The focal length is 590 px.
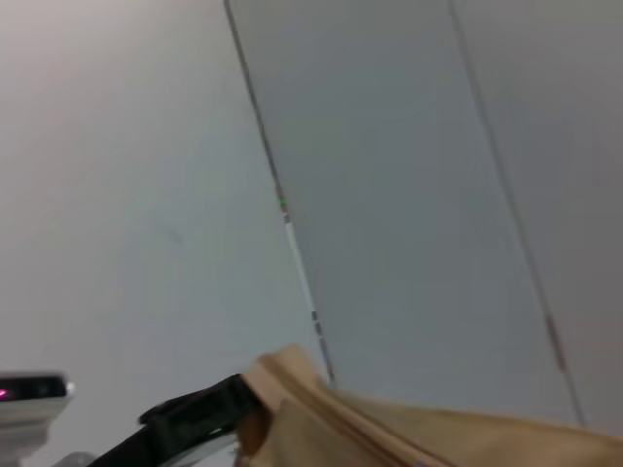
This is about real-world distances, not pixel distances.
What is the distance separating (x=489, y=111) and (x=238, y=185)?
0.423 m

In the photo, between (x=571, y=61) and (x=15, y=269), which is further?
(x=15, y=269)

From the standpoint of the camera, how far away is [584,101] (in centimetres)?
47.4

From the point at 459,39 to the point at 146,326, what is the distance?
1.722ft

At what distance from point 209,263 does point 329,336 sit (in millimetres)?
200

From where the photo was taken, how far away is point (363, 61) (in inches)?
25.83

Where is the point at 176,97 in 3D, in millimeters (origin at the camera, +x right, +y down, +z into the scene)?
(-199, -193, 832)

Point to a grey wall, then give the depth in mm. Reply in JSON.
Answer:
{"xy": [389, 194], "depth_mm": 672}

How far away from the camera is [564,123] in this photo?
488mm

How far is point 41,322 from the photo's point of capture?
28.87 inches

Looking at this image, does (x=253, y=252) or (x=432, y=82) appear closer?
(x=432, y=82)

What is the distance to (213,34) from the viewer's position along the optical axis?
86.3 centimetres

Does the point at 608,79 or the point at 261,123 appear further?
the point at 261,123

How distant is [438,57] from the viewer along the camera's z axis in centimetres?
57.3

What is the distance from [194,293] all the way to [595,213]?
52.7 centimetres

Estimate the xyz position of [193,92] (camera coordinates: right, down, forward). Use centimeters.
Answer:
(-17.8, -20.2, 84.2)

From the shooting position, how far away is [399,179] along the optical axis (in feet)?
2.142

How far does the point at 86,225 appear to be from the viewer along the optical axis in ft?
2.519
